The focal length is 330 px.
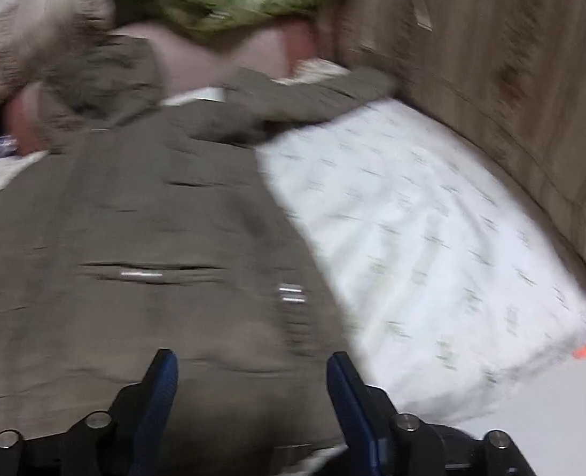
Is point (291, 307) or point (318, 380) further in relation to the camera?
point (291, 307)

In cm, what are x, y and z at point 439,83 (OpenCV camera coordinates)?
(24.0, -25.0, 45.1)

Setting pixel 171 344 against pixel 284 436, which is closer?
pixel 284 436

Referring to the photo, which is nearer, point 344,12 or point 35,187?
point 35,187

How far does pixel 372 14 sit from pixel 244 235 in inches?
23.21

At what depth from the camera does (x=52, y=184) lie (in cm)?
41.5

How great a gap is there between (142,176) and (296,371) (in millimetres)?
331

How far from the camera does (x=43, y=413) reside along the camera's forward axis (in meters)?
0.154

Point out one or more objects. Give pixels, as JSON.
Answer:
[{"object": "striped bolster", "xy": [524, 90]}]

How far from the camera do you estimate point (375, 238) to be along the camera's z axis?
0.981 ft

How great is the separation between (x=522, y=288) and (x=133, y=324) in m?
0.339

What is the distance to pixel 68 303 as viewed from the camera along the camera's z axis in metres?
0.228

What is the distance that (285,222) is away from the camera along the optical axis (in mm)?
266

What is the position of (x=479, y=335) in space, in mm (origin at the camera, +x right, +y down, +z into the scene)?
(155, 74, 229)

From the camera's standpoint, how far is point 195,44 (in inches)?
24.40

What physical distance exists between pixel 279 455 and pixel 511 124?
16.73 inches

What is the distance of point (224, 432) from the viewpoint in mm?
161

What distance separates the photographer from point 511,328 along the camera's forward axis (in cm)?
23.2
